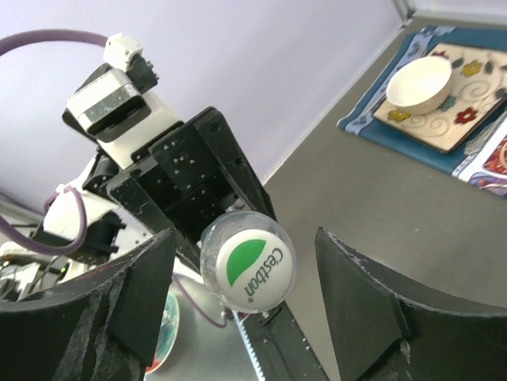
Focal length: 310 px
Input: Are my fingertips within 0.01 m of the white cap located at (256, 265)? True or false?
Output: false
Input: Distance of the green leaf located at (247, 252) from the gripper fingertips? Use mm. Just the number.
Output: 26
